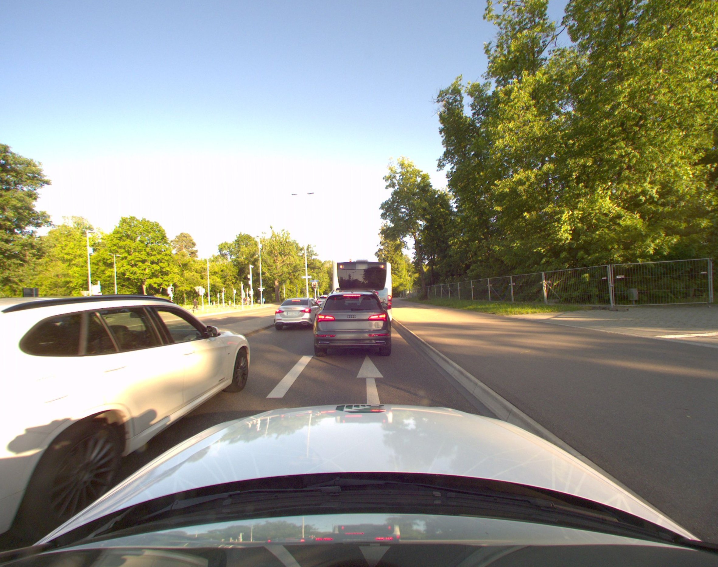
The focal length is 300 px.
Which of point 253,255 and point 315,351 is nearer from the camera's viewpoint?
point 315,351

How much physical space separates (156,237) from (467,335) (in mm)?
78035

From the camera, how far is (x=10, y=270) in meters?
26.3

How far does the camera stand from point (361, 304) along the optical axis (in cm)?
706

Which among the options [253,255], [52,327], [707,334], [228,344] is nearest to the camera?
[52,327]

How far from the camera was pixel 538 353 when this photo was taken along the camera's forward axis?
19.5 ft

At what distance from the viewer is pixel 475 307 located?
61.1 ft

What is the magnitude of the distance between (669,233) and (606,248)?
8.01ft

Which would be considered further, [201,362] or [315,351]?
[315,351]

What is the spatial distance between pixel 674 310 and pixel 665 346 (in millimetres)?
7995

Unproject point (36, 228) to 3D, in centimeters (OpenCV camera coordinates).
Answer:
(-3318, -556, 3026)

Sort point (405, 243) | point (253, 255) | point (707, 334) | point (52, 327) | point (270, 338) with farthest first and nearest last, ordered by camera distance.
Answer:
point (253, 255), point (405, 243), point (270, 338), point (707, 334), point (52, 327)

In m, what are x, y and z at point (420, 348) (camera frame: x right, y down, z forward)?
(1.67, 1.77, 8.01)

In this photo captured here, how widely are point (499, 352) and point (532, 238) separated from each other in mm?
14582

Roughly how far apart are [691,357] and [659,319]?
6.09m

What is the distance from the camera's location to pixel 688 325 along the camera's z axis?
817cm

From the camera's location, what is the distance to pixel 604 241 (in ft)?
48.9

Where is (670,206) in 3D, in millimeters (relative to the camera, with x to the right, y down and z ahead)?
(16391, -3987, 15839)

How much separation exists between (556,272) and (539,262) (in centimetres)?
196

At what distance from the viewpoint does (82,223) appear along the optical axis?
6936 centimetres

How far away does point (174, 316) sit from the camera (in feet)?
11.0

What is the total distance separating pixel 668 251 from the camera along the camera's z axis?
13.1 m

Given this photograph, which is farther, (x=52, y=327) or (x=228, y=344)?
(x=228, y=344)
